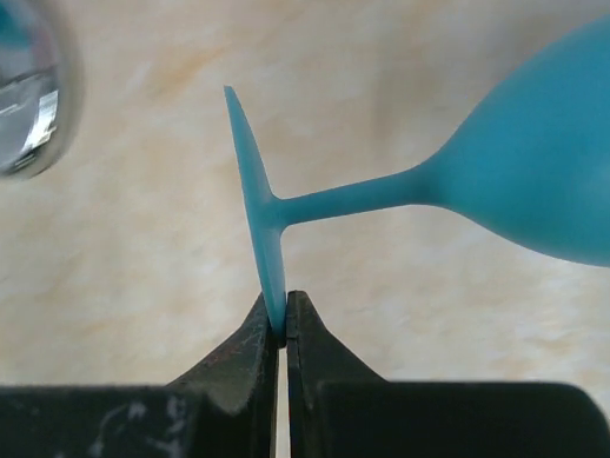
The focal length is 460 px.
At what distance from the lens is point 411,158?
27.1cm

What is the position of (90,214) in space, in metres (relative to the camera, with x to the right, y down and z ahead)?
(-0.167, -0.011, 0.354)

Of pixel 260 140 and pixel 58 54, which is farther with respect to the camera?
pixel 58 54

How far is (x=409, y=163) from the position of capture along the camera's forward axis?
27.2cm

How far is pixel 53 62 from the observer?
0.320 metres

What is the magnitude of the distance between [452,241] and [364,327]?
0.260 feet

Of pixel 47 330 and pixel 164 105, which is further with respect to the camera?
pixel 47 330

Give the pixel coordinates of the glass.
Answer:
[581, 173]

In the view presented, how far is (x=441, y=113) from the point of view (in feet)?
0.856

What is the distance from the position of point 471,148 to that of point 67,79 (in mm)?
303

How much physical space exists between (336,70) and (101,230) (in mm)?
215

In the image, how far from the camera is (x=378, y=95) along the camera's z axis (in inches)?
10.62

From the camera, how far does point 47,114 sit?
1.078ft

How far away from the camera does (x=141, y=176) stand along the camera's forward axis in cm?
33.2

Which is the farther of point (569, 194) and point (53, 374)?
point (53, 374)

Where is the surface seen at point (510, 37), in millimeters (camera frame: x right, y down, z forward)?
(108, -101, 243)

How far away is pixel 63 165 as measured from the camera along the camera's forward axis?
1.159ft

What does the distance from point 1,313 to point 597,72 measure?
18.43 inches
